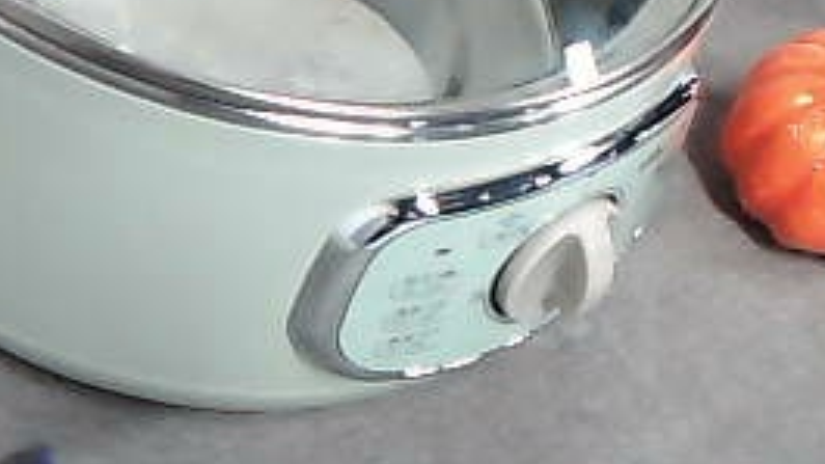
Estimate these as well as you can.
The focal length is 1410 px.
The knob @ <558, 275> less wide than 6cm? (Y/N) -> Y
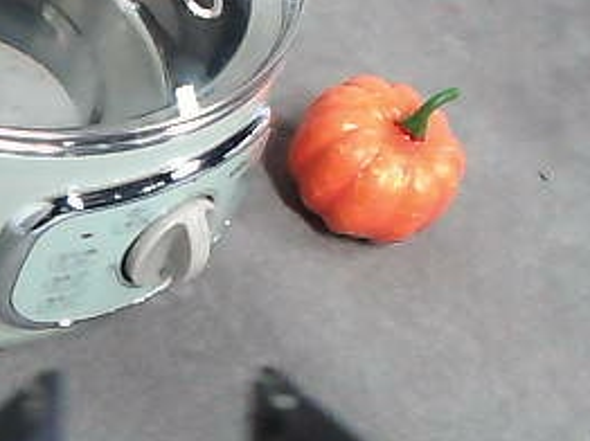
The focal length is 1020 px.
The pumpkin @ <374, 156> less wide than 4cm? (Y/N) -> N
